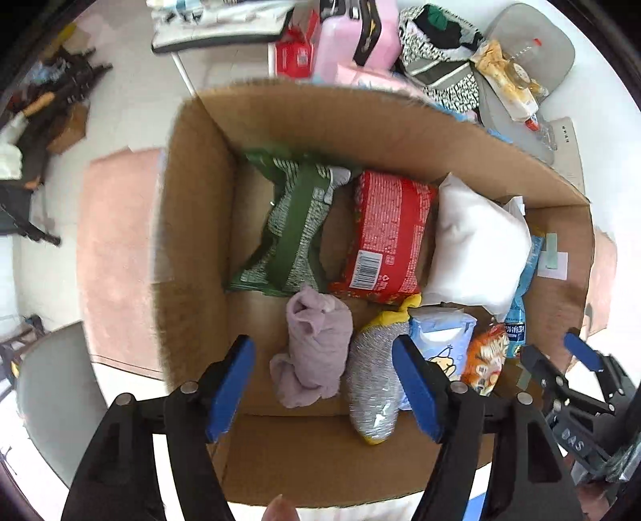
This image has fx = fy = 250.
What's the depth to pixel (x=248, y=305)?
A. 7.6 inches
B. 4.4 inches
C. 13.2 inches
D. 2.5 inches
A
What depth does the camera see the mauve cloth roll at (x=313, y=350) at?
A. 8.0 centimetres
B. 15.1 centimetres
B
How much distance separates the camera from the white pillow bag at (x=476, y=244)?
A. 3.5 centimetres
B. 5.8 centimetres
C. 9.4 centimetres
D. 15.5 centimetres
D
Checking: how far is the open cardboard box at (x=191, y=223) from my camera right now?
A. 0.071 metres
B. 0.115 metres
B
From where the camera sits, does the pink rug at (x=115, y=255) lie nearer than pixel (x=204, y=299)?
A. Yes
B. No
B
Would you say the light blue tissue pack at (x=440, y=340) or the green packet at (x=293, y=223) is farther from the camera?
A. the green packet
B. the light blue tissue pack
B
